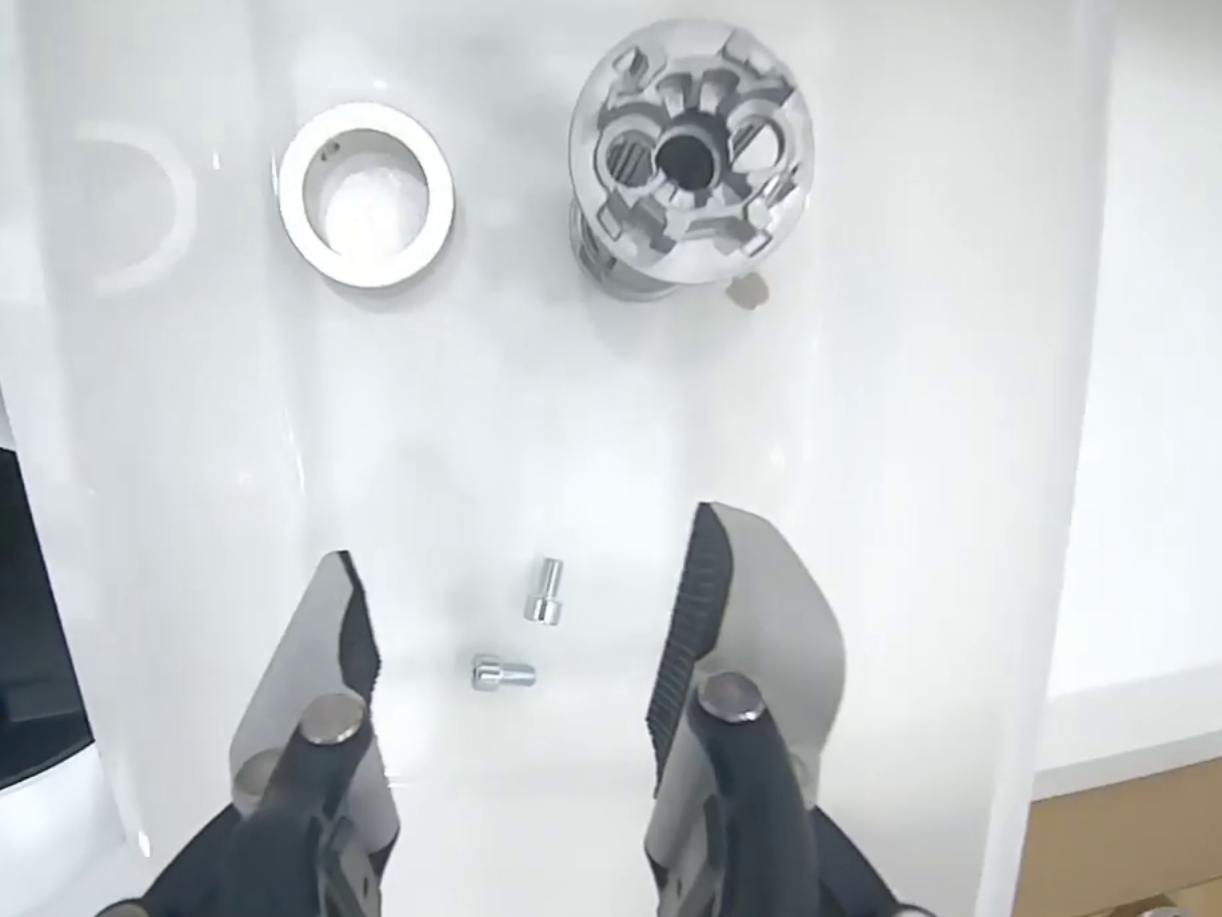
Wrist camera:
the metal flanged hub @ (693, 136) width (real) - 6 cm
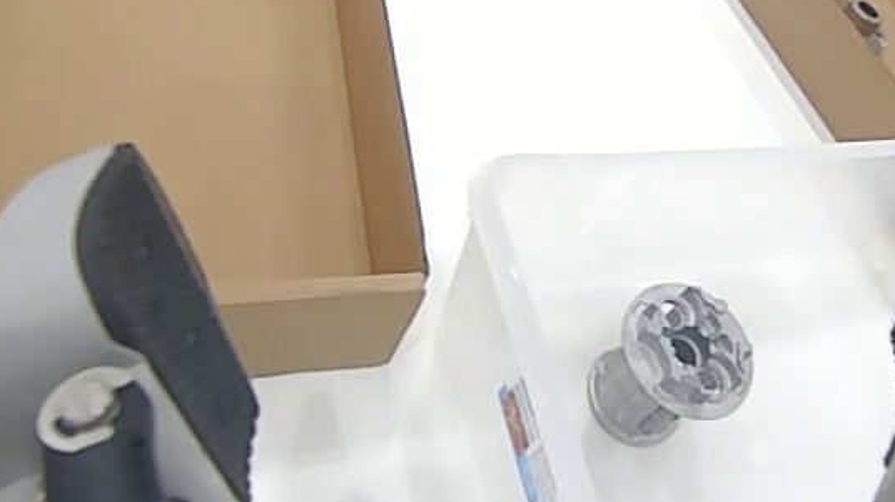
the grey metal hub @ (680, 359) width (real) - 7 cm
